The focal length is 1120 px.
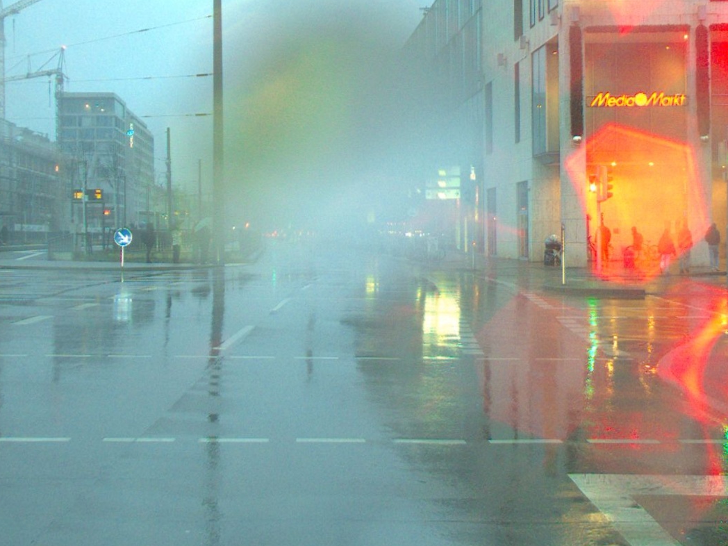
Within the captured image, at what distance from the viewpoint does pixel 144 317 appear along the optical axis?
129 feet

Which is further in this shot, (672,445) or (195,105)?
(195,105)

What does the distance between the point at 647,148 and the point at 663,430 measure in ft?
137

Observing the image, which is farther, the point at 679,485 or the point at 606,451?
the point at 606,451

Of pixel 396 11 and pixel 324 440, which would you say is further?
pixel 396 11

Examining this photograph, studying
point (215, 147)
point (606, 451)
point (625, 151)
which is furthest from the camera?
point (625, 151)

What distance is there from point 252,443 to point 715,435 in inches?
135

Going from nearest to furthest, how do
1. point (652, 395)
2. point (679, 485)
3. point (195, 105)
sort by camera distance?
point (679, 485) < point (652, 395) < point (195, 105)

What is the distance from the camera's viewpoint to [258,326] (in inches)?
649

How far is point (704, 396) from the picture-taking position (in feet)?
34.6

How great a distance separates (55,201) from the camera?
3854cm

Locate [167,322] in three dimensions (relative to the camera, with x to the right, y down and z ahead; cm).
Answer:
(-693, 165, 3955)

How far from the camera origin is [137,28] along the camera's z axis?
3830 cm

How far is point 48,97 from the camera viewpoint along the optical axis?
38129 millimetres

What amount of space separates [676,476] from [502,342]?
5093cm

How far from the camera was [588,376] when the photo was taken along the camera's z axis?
149 ft

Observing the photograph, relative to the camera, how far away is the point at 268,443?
25.8 ft

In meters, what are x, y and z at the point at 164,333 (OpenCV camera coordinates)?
(-6.97, 2.00, 39.29)

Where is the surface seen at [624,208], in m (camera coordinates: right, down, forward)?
(11.92, -2.81, 51.31)

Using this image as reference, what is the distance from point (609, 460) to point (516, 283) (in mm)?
49338

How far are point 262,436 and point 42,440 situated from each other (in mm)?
1540

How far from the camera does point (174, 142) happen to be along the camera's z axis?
39350mm

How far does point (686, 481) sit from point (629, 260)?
39.7m
